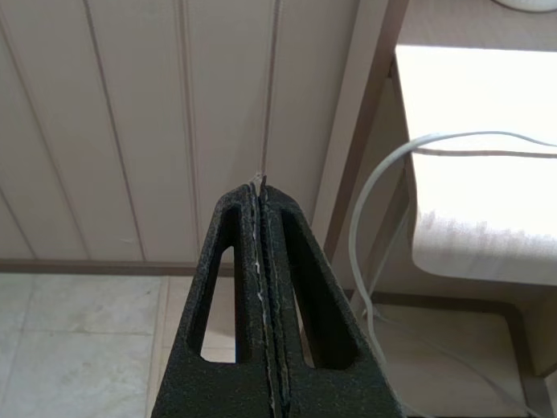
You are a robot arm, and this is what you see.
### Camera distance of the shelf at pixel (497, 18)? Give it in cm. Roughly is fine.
53cm.

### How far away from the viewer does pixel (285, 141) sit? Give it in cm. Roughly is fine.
81cm.

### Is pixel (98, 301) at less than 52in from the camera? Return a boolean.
True

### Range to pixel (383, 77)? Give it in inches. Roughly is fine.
20in.

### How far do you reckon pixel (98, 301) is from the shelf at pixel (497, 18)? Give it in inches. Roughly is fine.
33in.

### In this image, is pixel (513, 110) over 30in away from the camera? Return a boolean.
False

